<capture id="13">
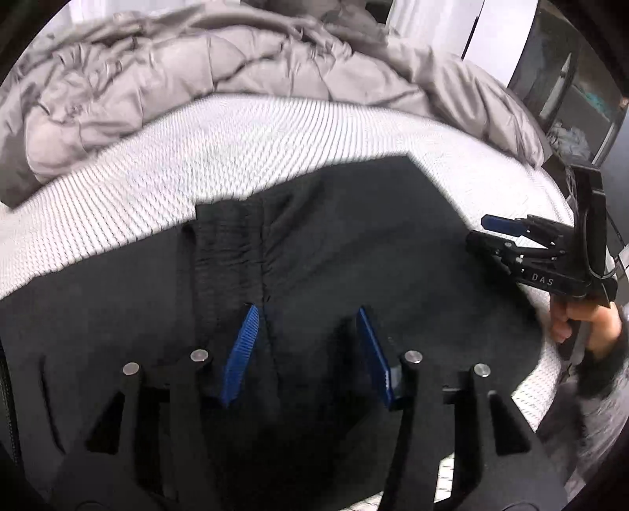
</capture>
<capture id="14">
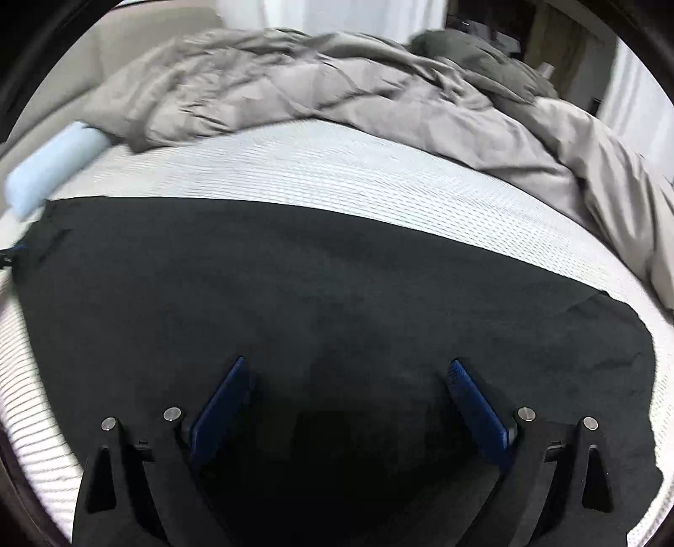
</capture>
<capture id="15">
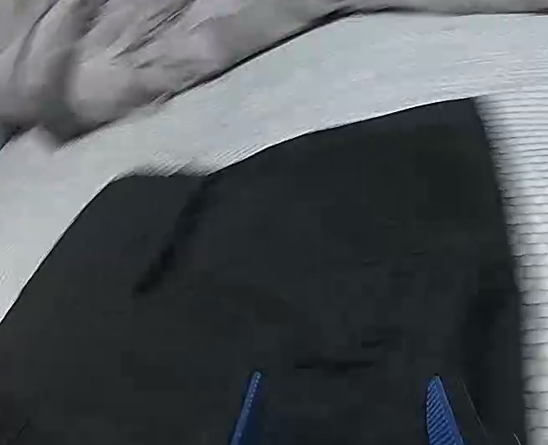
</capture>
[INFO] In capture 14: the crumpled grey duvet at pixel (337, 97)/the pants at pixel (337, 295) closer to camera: the pants
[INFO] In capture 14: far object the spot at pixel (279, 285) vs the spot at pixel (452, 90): the spot at pixel (452, 90)
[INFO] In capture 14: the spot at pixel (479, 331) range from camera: 145 millimetres
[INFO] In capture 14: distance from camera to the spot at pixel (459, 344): 138 millimetres
